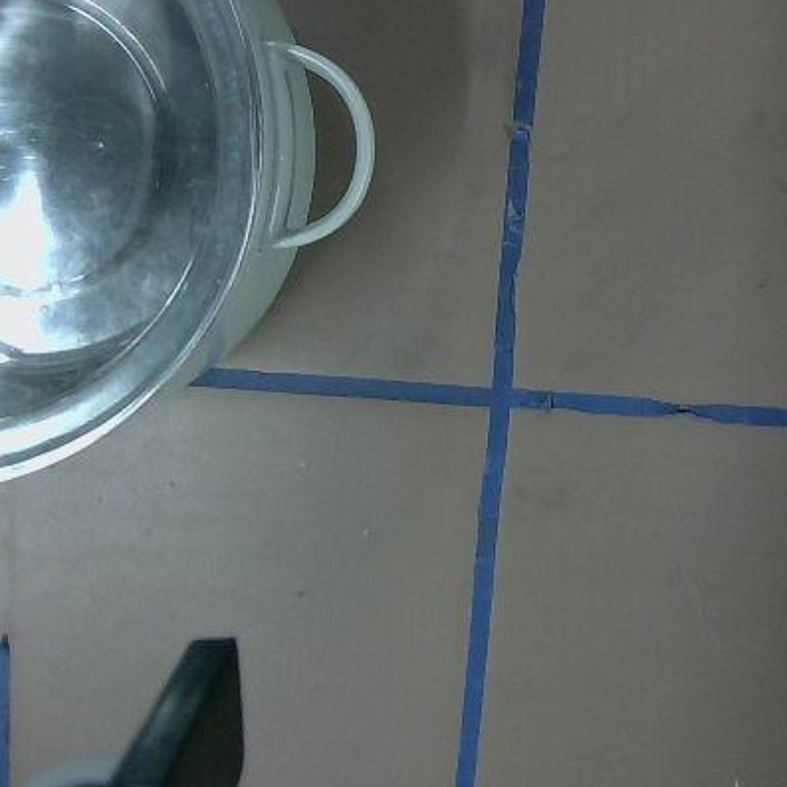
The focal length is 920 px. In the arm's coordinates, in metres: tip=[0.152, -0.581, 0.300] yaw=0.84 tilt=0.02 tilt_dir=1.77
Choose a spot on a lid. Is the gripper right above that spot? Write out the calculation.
Lid: pixel (34, 112)
Spot straight below the gripper: (466, 392)
Gap right in the picture: about -0.181 m
Gap up in the picture: about 0.133 m
Picture right, in the arm's axes = (cos(yaw), sin(yaw)) = (cos(0.84), sin(0.84)) = (0.667, 0.745)
Picture up, in the arm's axes = (-sin(yaw), cos(yaw)) = (-0.745, 0.667)
Move = gap right * picture right + gap up * picture up = -0.181 * (0.667, 0.745) + 0.133 * (-0.745, 0.667) = (-0.220, -0.046) m
Target = tip + move = (0.152, -0.581) + (-0.220, -0.046) = (-0.068, -0.627) m
Length of the move = sqrt((-0.220)^2 + (-0.046)^2) = 0.225 m
Lined up (within 0.02 m)? 0.225 >= 0.02, so no
